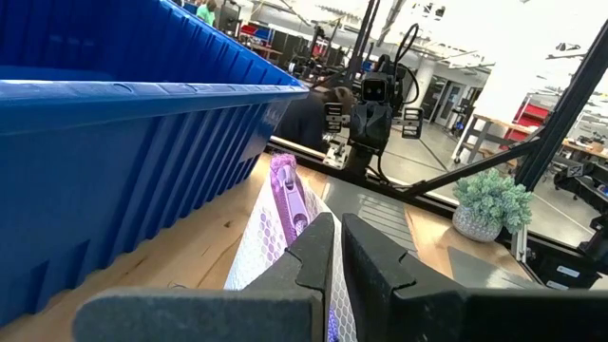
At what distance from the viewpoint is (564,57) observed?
405.0cm

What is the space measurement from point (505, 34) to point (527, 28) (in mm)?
253

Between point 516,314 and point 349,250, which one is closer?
point 516,314

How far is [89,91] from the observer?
0.518 ft

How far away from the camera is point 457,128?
4.830 metres

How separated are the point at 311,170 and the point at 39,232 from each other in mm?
624

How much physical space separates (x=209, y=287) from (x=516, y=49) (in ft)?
17.290

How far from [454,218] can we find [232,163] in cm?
53.3

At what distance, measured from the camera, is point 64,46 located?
0.573 meters

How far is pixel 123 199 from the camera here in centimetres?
25.1

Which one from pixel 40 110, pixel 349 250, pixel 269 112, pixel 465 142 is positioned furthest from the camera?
pixel 465 142

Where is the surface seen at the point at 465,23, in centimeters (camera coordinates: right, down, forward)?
(227.9, -216.0, 438.4)

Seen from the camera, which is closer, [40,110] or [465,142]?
[40,110]

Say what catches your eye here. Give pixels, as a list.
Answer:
- purple zipper (288,194)

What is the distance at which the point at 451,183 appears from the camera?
0.828m

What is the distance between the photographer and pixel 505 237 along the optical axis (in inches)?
27.76

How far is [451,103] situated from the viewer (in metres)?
4.815

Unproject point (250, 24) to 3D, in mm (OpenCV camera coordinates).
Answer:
(-872, -2306, 4731)
